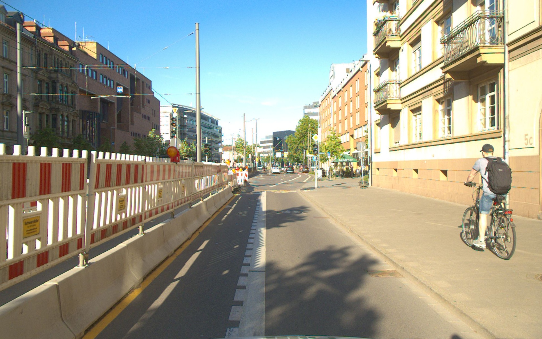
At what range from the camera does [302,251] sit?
8407mm

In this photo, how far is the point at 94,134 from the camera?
7661 cm

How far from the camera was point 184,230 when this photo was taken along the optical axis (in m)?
9.48

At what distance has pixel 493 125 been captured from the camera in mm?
14808

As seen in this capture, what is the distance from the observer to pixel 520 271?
6.33 m

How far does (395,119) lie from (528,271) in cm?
2080

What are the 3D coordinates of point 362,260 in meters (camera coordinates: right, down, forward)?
(1.46, 1.50, 7.68)

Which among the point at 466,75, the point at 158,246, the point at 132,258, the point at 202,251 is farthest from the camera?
the point at 466,75

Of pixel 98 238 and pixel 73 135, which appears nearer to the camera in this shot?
pixel 98 238

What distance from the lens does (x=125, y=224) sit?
5.80 metres

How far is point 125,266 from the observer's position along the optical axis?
18.0 ft

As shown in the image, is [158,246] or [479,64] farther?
[479,64]

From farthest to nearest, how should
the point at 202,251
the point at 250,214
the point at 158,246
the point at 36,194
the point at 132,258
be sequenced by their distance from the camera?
the point at 250,214
the point at 202,251
the point at 158,246
the point at 132,258
the point at 36,194

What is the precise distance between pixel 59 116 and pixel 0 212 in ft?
206

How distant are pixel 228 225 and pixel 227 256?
408cm

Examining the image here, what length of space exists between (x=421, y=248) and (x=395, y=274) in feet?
5.26

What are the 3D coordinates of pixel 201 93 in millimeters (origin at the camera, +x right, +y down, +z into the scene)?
(-4608, -4324, 28358)

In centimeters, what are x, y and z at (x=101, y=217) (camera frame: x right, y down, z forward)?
(-187, 53, 491)

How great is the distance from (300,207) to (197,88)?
541 inches

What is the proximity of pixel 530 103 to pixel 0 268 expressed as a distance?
42.4ft

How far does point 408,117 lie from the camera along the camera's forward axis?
76.8ft

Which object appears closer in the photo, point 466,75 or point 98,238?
point 98,238

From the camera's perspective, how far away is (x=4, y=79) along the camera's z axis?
161ft
